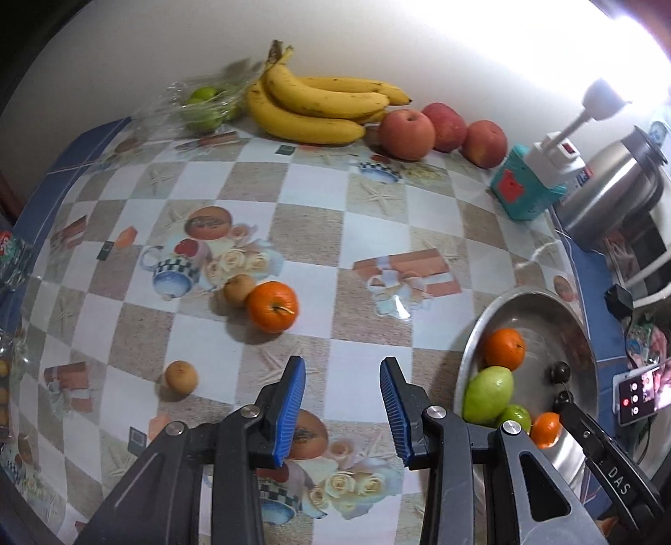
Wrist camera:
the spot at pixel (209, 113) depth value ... 0.25 m.
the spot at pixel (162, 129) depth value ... 0.28 m.
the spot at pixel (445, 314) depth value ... 0.22 m.
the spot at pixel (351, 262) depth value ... 0.22 m.
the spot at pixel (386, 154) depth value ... 0.30 m.
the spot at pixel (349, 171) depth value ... 0.27 m.
